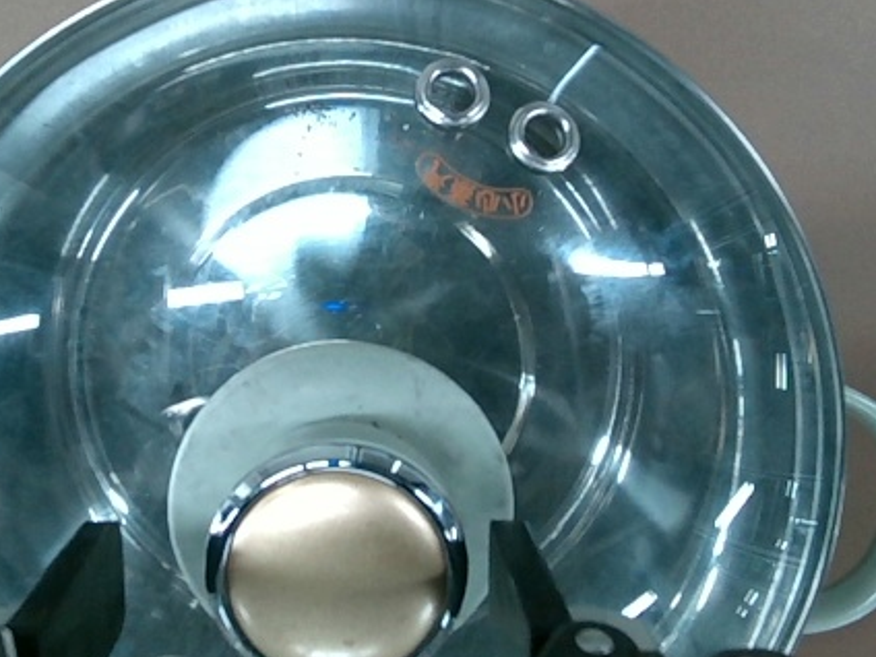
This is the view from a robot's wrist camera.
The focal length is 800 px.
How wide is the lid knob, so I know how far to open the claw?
around 3.8 cm

